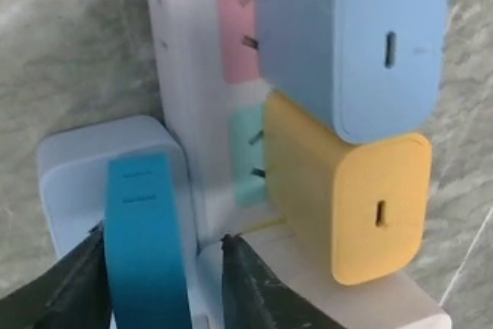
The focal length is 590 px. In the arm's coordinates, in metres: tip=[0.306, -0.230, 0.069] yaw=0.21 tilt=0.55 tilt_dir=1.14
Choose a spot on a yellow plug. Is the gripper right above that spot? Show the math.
Yellow plug: at (350, 201)
Where the gripper would land: (168, 245)
Gap right in the picture ~ 0.041 m
Gap up in the picture ~ 0.014 m
Picture right, in the arm's axes = (cos(yaw), sin(yaw)) = (cos(0.21), sin(0.21)) = (0.978, 0.208)
Picture up, in the arm's axes = (-sin(yaw), cos(yaw)) = (-0.208, 0.978)
Move = gap right * picture right + gap up * picture up = 0.041 * (0.978, 0.208) + 0.014 * (-0.208, 0.978) = (0.037, 0.022) m
New position = tip + move = (0.306, -0.230) + (0.037, 0.022) = (0.343, -0.208) m
Distance to move = sqrt(0.037**2 + 0.022**2) = 0.043 m
Lined up (within 0.02 m)? 0.043 >= 0.02, so no
